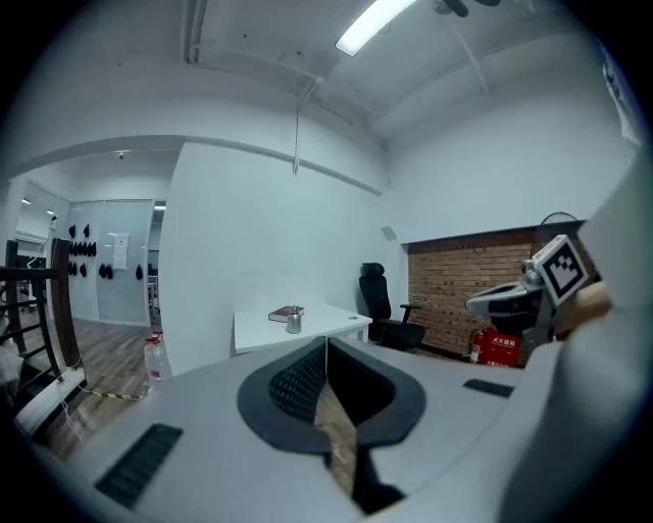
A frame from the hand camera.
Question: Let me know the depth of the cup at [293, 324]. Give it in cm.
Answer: 75

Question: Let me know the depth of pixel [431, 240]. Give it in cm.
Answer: 169

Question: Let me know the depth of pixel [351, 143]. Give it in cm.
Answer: 173

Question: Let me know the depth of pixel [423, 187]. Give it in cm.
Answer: 166

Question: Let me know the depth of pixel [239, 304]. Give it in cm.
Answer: 108

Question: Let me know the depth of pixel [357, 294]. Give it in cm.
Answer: 173

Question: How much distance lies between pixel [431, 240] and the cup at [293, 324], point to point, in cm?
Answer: 184

